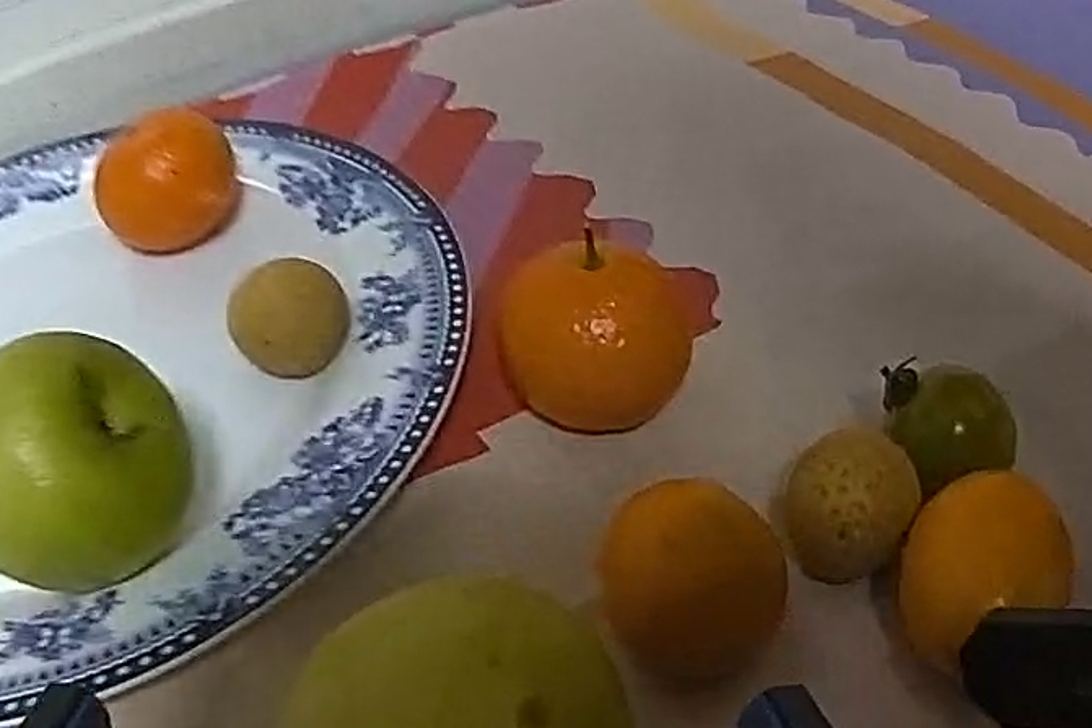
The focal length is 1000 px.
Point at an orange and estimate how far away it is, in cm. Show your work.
Location: (163, 178)
Edges: (106, 225), (228, 144)
Apparent span = sqrt((228 - 106)**2 + (225 - 144)**2) = 146 px
Real span ~ 4.0 cm
Depth = focal length * real span / apparent span = 1000 * 4.0 / 146 = 27.4 cm
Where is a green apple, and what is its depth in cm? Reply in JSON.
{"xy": [65, 458], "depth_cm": 16.5}
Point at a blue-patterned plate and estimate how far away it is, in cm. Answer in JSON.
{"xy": [371, 373], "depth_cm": 21.7}
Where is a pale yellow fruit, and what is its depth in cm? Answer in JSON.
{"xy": [851, 504], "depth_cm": 16.3}
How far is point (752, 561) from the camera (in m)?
0.156
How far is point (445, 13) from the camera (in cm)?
35.4
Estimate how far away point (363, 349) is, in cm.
22.5
